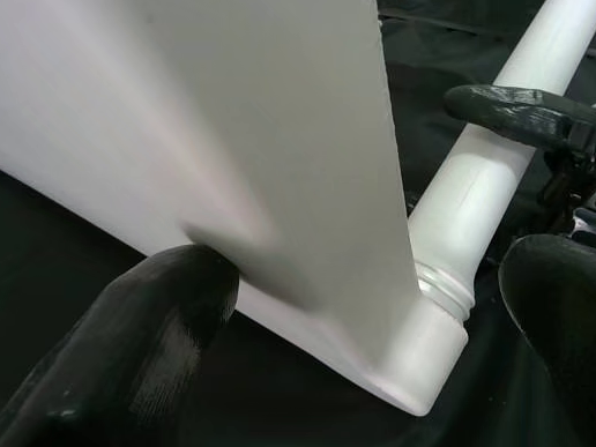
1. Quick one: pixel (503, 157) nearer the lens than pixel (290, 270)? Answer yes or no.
no
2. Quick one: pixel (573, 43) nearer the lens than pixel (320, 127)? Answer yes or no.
no
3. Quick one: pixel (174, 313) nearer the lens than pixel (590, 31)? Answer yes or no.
yes
